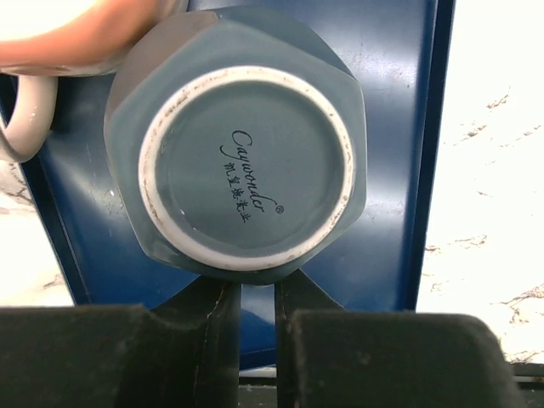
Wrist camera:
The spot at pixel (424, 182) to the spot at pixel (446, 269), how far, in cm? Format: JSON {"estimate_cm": 8.2}
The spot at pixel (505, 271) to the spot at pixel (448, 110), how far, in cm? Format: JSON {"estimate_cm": 14.6}
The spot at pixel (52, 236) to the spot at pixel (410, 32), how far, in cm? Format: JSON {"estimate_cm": 21.5}
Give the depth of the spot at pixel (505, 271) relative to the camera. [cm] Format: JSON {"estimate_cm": 25.8}
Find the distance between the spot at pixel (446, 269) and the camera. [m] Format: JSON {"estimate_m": 0.246}
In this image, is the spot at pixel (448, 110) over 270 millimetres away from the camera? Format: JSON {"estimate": false}
